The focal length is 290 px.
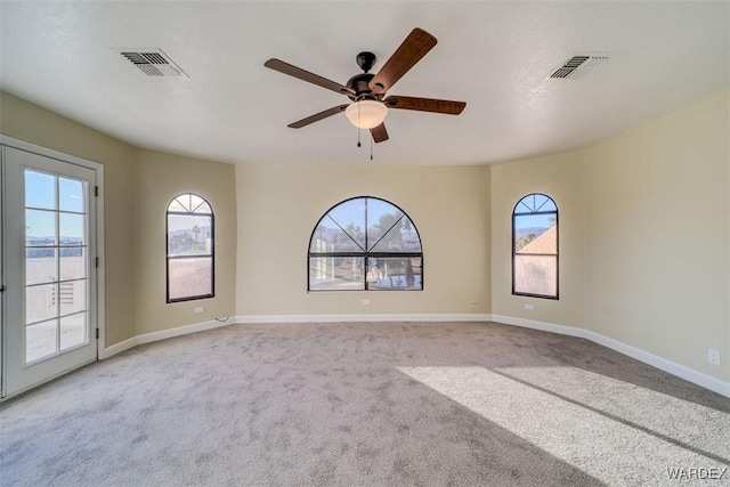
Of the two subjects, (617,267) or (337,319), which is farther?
(337,319)

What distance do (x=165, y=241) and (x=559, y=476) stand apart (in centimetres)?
497

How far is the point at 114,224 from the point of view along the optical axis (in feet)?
11.9

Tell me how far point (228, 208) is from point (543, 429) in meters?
4.86

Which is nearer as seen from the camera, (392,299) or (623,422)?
(623,422)

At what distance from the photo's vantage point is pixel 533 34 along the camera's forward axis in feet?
5.88

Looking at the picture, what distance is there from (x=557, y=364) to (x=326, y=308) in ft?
10.9

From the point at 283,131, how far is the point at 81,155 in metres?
2.23

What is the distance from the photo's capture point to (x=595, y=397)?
2.54 metres

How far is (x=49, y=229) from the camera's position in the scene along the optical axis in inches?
113

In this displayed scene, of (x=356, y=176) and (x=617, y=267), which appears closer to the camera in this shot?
(x=617, y=267)

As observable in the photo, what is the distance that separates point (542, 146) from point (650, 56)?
195 cm

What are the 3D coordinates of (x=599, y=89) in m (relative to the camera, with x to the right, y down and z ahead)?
(1.98, -1.30, 2.44)

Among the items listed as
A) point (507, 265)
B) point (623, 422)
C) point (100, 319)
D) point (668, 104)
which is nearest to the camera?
point (623, 422)

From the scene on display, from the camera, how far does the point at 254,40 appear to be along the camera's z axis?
72.4 inches

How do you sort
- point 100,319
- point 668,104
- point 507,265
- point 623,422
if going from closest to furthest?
point 623,422 < point 668,104 < point 100,319 < point 507,265

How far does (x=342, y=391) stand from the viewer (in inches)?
105

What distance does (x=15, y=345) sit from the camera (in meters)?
2.57

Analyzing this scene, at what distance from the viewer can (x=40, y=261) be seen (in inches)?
109

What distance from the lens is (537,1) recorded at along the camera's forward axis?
5.13 feet

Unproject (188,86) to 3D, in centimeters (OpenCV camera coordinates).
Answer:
(-145, -129, 236)

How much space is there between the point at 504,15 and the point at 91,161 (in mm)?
4289

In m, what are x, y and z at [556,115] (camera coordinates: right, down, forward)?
(1.96, -1.31, 2.95)
